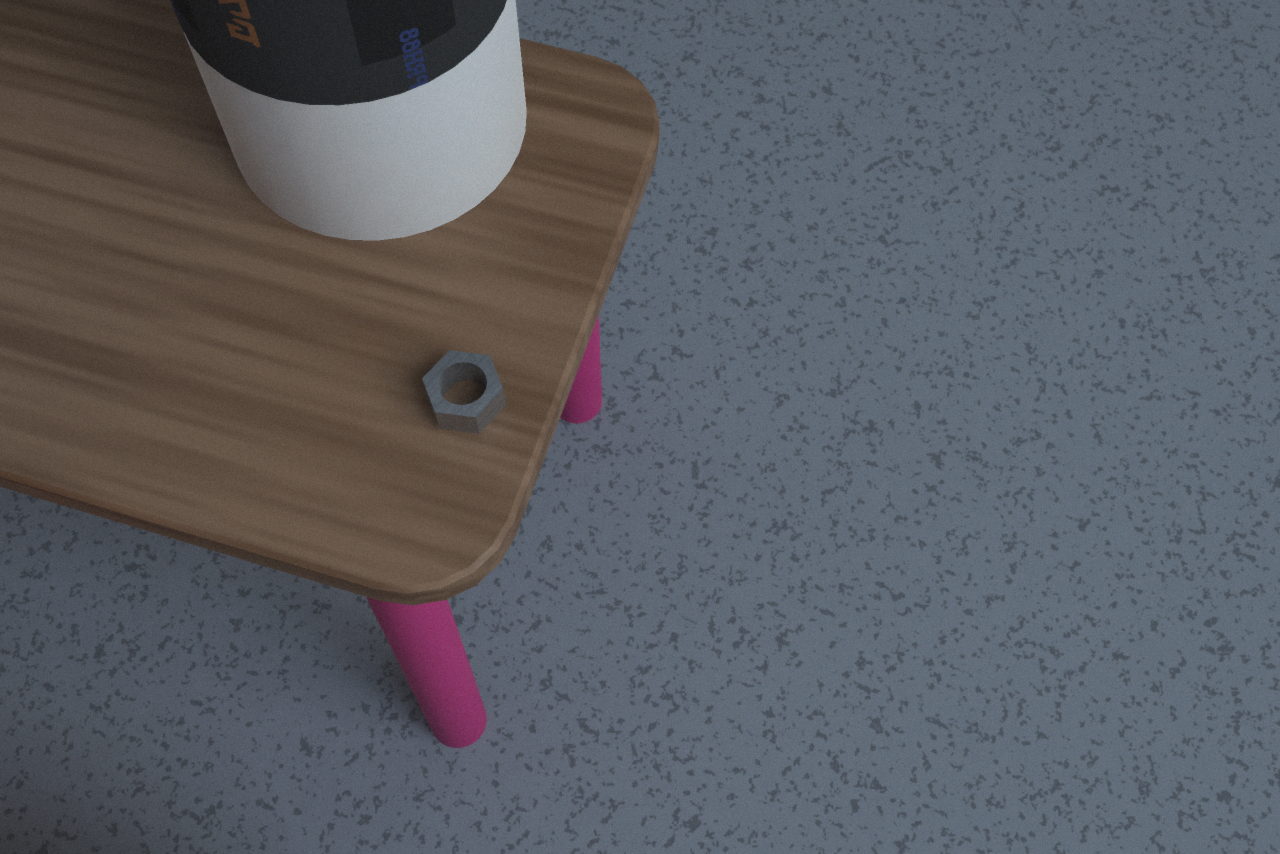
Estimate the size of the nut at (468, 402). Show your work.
Real size ≈ 1.6 cm
Endpoints: (449, 350), (480, 432)
Size in the image = sqrt((480 - 449)^2 + (432 - 350)^2) = 88 px
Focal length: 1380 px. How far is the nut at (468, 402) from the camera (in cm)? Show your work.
Depth = focal length * real size / size in the image = 1380 * 1.6 / 88 = 25.1 cm
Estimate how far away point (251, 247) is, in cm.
26.9
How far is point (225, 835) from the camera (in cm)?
35.1
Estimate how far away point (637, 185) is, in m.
0.277
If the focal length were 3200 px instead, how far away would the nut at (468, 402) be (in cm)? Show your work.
Depth = focal length * real size / size in the image = 3200 * 1.6 / 88 = 58.2 cm
